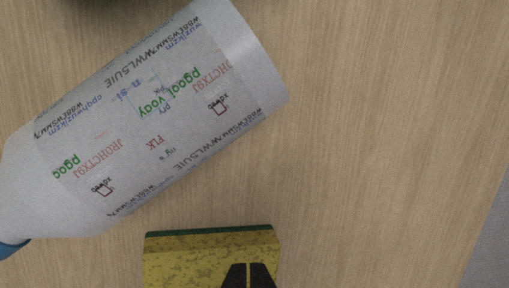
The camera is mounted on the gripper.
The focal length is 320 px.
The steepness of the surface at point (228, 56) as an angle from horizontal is 18°.
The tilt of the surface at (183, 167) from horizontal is 42°.
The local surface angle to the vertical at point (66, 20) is 90°.
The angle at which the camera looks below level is 64°.
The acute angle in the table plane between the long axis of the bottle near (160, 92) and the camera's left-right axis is 33°.
